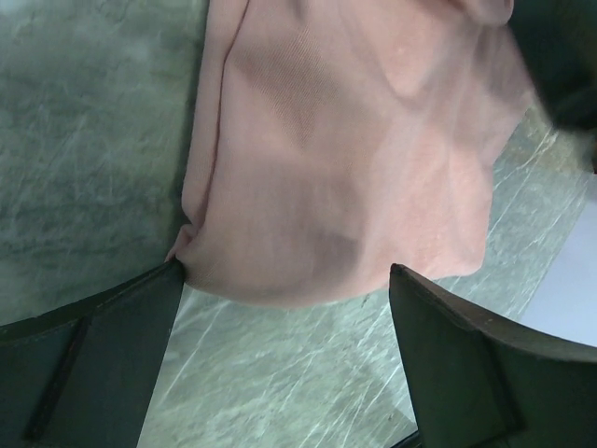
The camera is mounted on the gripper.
Q: How far is the surface at (x=434, y=103) from where the picture was taken?
A: Its depth is about 18.7 centimetres.
Q: Say the depth of the surface at (x=355, y=99).
A: 14.8 centimetres or so.
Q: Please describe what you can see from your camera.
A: A soft pink piece of fabric lies loosely folded on a greenish-grey surface with a marbled look. Two dark gripper fingers reach in from the bottom corners, close to the near edge of the fabric. A blurry dark object shows at the upper right, and there is a pale area beyond the surface on the right.
Q: Please tell me whether the surface at (x=339, y=16) or the pink t-shirt seen at (x=345, y=168) is farther from the camera.
A: It's the pink t-shirt seen at (x=345, y=168).
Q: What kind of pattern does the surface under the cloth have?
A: Marble-like, with pale streaks
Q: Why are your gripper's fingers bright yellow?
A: They aren't yellow; they're dark, nearly black.
Q: Determine the distance from the pink t-shirt seen at (x=345, y=168) to the surface at (x=355, y=99).
A: 2.9 centimetres or so.
